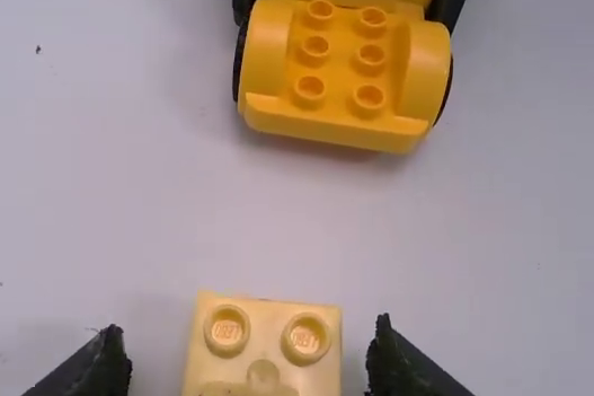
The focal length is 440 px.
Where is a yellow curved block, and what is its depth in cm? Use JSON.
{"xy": [344, 76], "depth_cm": 12.6}
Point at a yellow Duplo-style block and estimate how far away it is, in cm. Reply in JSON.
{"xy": [262, 383], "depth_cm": 8.7}
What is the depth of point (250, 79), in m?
0.121
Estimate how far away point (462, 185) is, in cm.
13.4
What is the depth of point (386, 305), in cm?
11.6
